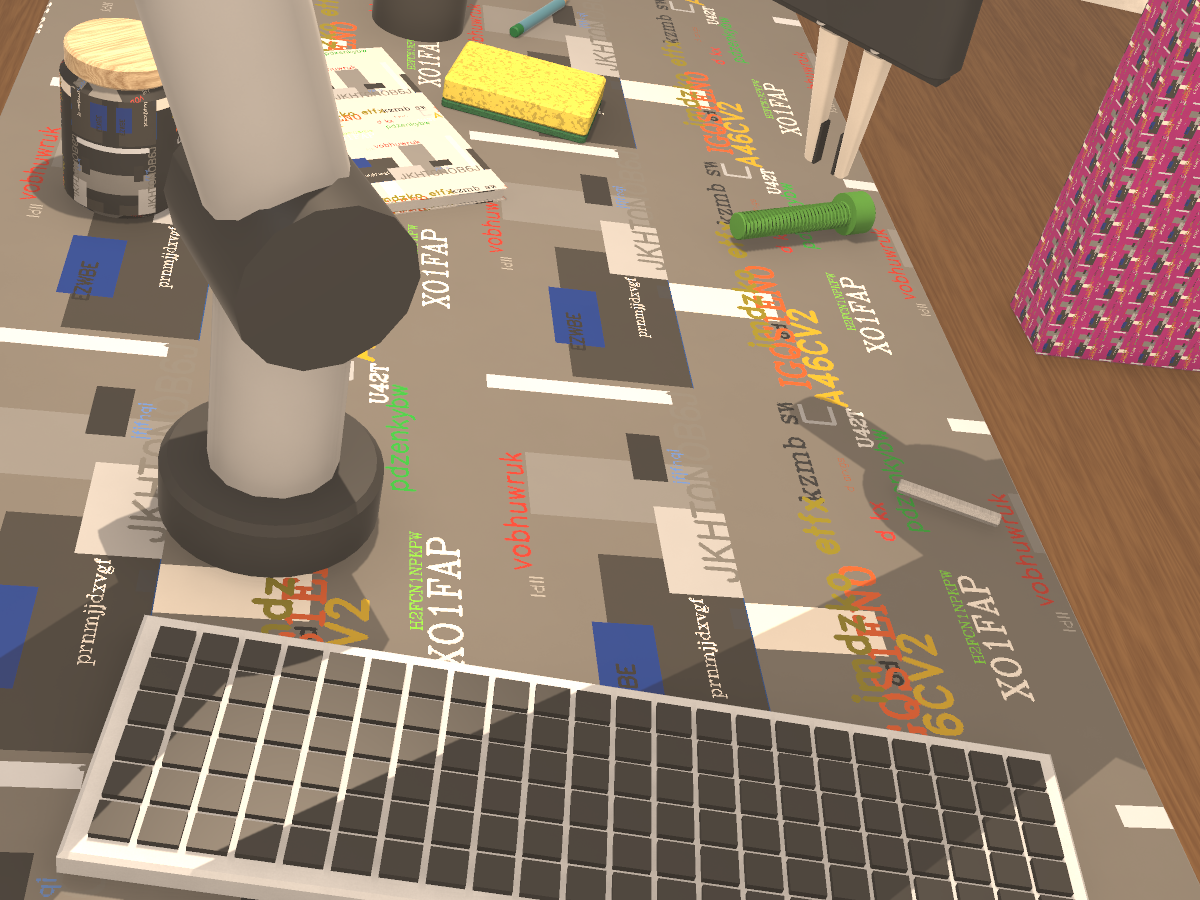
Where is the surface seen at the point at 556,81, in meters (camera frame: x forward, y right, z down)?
(1.135, -0.033, -0.283)

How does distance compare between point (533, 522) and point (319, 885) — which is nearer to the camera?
point (319, 885)

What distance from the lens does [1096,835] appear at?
27.54 inches

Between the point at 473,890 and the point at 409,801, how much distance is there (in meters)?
0.05

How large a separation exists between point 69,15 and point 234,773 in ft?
2.38

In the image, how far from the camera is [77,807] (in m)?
0.59

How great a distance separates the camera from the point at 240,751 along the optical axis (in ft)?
2.03

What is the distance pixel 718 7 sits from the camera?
1372mm

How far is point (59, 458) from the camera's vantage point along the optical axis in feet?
2.47

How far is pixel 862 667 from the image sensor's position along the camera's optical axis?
0.75m

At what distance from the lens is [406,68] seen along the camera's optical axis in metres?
1.16

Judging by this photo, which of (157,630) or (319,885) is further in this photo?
(157,630)

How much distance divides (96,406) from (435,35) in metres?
0.53

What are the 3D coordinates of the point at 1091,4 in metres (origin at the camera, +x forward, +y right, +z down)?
(3.444, 1.145, -1.038)

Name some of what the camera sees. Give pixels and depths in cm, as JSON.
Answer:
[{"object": "sponge", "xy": [524, 91], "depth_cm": 111.2}, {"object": "keyboard", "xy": [530, 788], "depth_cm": 63.4}]

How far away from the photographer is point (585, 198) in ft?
3.47

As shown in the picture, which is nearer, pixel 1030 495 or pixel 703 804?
pixel 703 804
